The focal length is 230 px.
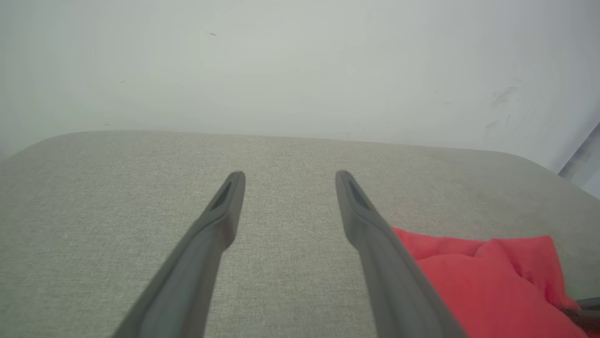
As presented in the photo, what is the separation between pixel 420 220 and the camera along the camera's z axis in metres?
0.285

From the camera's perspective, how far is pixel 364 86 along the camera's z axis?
24.11 inches

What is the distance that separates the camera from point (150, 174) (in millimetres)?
299

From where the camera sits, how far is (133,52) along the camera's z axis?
19.52 inches

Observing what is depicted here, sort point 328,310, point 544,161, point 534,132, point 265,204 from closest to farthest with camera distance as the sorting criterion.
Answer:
point 328,310 → point 265,204 → point 534,132 → point 544,161

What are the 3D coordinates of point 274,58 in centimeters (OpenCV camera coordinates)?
(-5.8, -24.1, 54.6)

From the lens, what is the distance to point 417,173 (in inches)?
15.18

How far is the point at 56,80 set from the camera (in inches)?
19.68

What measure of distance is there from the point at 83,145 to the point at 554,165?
150.1 centimetres

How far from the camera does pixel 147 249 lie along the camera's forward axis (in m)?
0.209

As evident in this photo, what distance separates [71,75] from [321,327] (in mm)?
707

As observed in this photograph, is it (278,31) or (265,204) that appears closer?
(265,204)

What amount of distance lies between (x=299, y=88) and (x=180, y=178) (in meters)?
0.389

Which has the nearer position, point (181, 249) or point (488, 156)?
point (181, 249)

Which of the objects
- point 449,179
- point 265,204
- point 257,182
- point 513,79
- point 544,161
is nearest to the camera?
point 265,204

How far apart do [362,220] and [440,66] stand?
702mm

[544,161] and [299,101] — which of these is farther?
[544,161]

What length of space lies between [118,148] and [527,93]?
108.3cm

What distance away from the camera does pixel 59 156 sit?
12.61 inches

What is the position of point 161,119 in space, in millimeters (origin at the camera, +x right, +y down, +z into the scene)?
(-353, -103, 583)

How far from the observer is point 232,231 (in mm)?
86

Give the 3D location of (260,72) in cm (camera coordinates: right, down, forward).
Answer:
(-9.5, -21.3, 55.7)

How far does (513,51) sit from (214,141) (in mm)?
831
